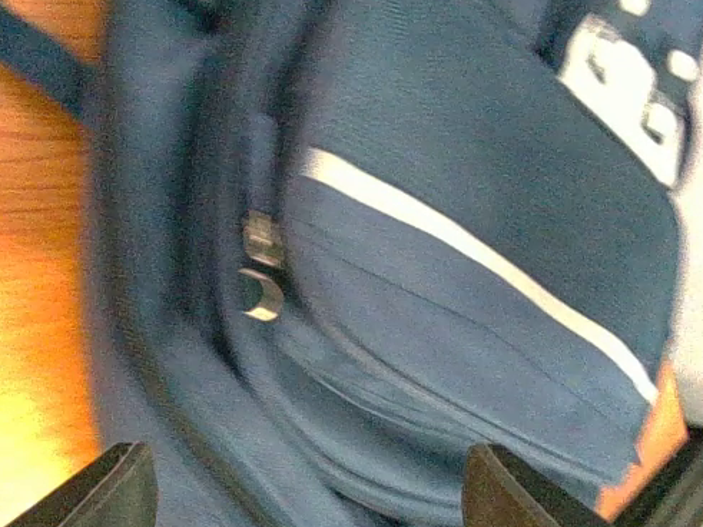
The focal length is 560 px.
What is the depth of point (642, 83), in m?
0.315
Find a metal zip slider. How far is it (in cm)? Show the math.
Location: (262, 241)
Edge pixels: (263, 214), (263, 264)
Apparent size = 264 - 214 = 50 px
Physical size ≈ 1.5 cm
Depth = focal length * physical size / apparent size = 560 * 1.5 / 50 = 16.8 cm
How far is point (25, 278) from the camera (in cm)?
20.4
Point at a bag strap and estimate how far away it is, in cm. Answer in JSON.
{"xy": [12, 37], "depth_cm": 20.9}
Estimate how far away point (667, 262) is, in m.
0.288
